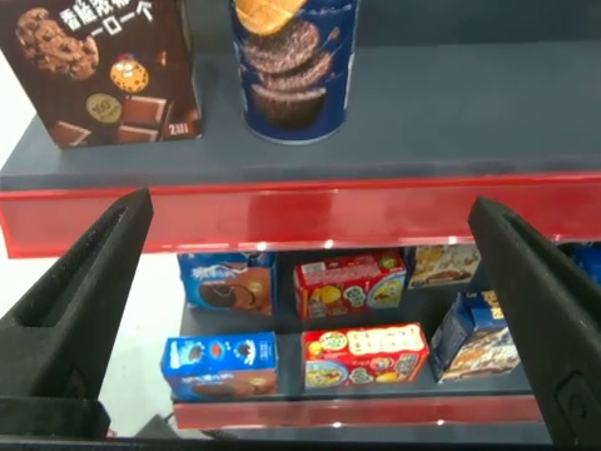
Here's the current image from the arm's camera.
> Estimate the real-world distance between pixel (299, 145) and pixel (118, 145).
About 4.2 inches
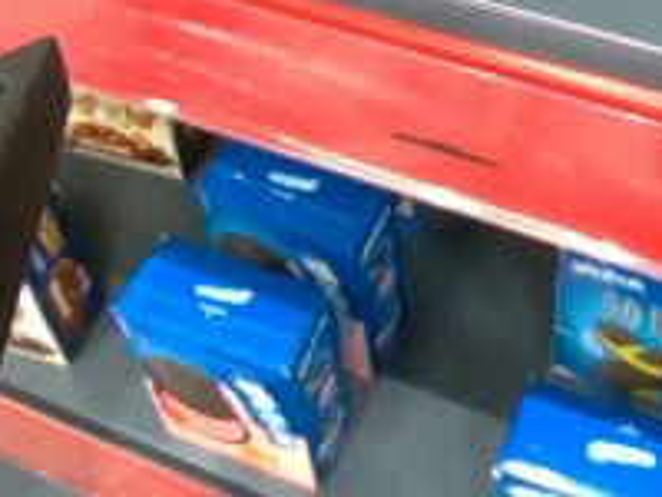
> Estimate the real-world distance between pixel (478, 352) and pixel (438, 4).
About 16.6 inches
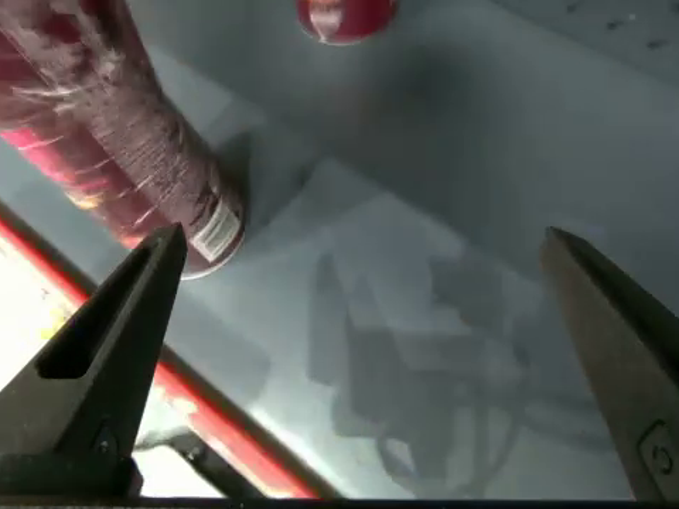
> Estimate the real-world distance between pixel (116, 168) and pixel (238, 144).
About 4.8 inches
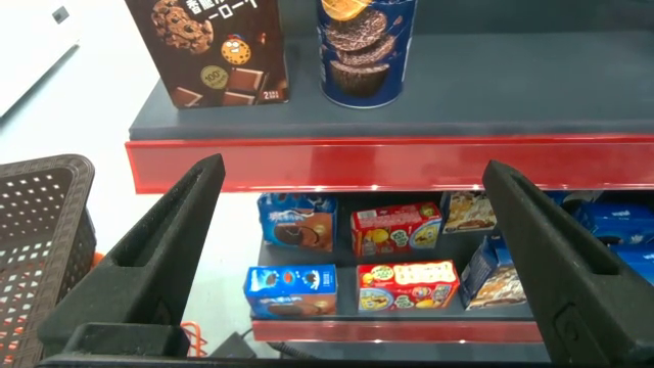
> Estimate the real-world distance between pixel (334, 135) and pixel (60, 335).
About 7.7 inches
